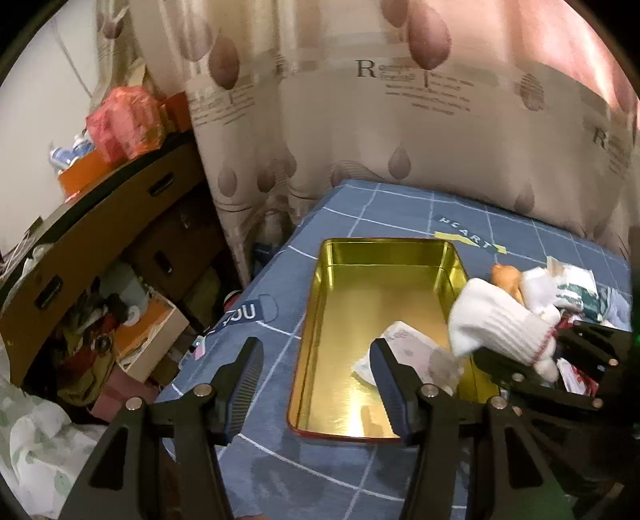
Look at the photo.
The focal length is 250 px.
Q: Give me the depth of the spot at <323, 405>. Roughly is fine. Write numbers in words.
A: twenty-one centimetres
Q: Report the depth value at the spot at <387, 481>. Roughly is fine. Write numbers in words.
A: fifteen centimetres
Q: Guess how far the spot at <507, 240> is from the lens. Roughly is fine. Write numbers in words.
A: thirty-four centimetres
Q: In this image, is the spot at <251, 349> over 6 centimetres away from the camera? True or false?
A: true
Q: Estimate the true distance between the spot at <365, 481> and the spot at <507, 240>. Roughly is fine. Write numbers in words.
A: forty-three centimetres
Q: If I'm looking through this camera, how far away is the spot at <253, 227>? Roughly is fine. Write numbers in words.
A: sixty-nine centimetres
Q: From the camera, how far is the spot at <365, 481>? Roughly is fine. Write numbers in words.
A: fifteen centimetres
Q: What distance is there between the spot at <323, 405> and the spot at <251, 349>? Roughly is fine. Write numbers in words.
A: fourteen centimetres
